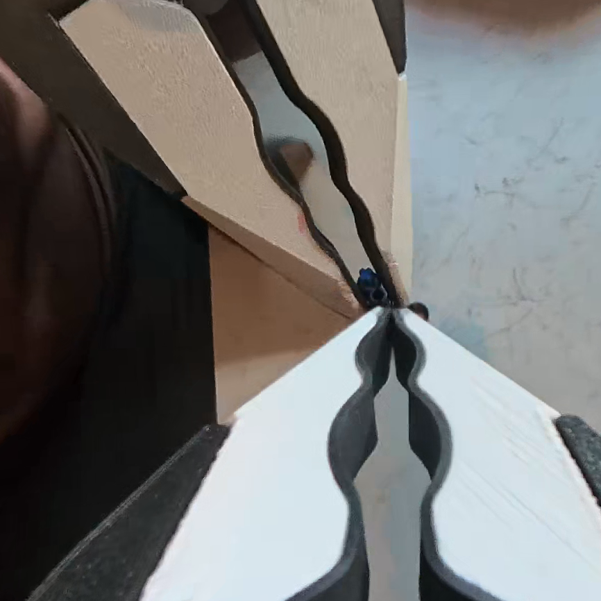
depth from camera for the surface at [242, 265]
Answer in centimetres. 19.6 centimetres
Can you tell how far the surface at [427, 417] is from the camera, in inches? 3.8 inches
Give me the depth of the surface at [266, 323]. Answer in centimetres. 18.7 centimetres
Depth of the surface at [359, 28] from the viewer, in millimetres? 139 millimetres
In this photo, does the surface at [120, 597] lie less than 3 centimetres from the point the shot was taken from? No
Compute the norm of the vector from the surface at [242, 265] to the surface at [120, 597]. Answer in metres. 0.136 metres
